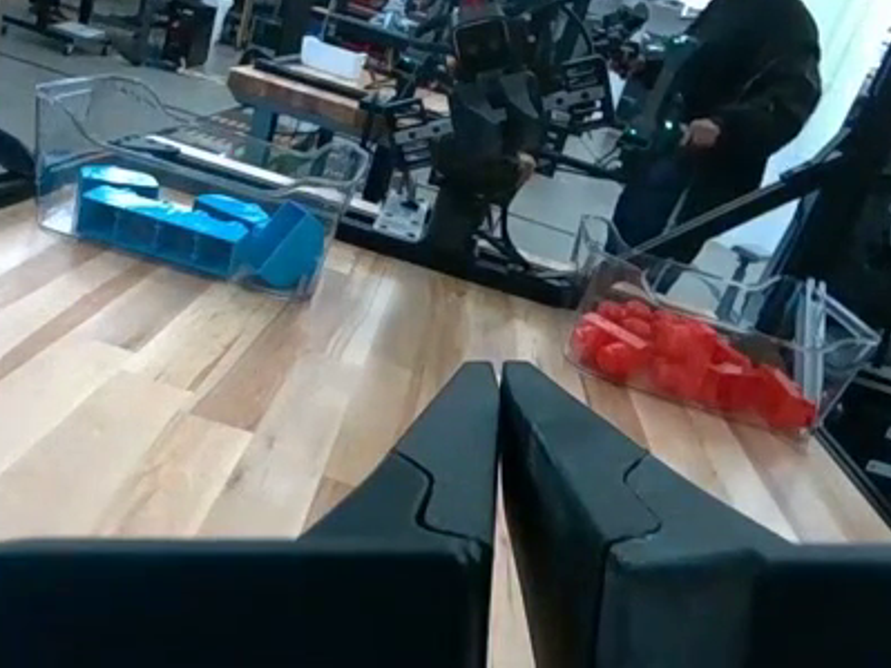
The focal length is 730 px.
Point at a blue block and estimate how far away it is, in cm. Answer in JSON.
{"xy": [280, 255], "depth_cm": 58.8}
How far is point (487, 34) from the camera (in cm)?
69.1
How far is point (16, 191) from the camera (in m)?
0.60
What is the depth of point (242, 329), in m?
0.52
